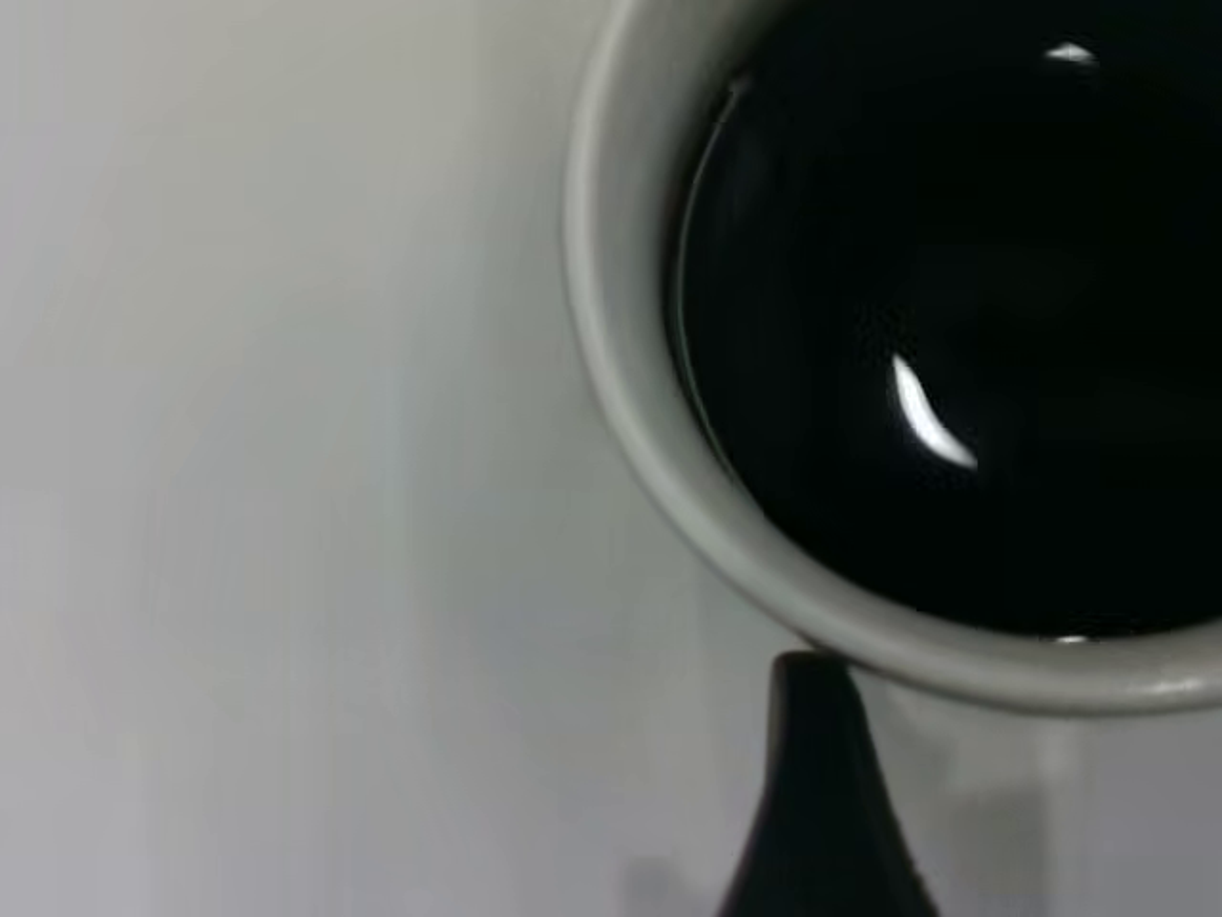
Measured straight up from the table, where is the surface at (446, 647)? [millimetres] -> 0 millimeters.
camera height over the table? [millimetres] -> 197 millimeters.
